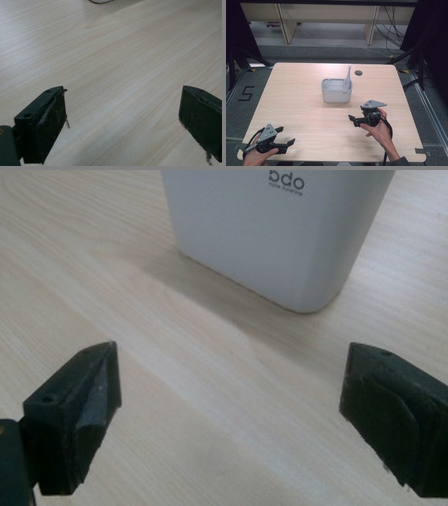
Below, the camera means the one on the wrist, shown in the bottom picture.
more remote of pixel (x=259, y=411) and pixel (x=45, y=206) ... pixel (x=45, y=206)
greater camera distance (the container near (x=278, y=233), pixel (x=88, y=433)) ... container near (x=278, y=233)
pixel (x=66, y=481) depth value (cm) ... 7
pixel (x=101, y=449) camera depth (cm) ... 17
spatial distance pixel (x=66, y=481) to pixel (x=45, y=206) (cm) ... 36
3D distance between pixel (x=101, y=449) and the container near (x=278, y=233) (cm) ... 16
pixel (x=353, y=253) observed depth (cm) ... 20
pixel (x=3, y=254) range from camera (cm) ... 28
